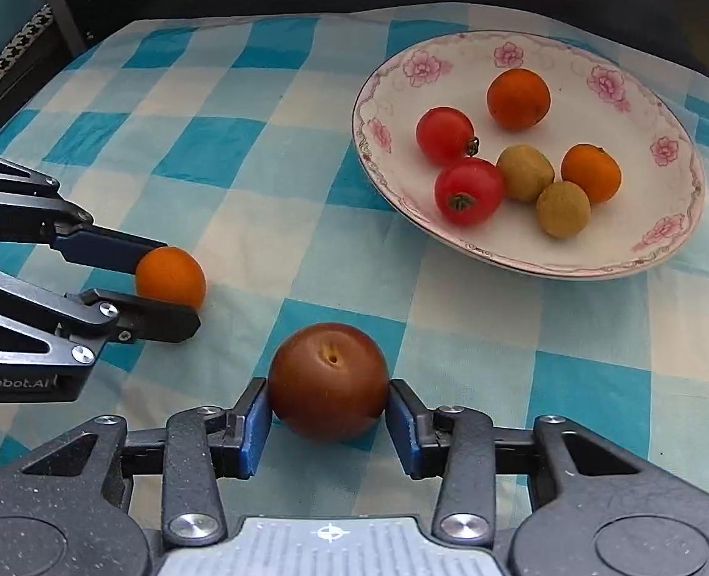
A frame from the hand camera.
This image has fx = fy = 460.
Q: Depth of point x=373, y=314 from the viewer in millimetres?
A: 197 mm.
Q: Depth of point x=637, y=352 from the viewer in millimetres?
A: 173 mm.
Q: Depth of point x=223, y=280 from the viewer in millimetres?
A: 213 mm.
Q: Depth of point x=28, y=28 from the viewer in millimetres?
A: 334 mm.
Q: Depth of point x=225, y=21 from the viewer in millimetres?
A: 334 mm.
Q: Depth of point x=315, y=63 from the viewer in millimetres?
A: 296 mm.
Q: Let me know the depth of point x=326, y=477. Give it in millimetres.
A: 162 mm.
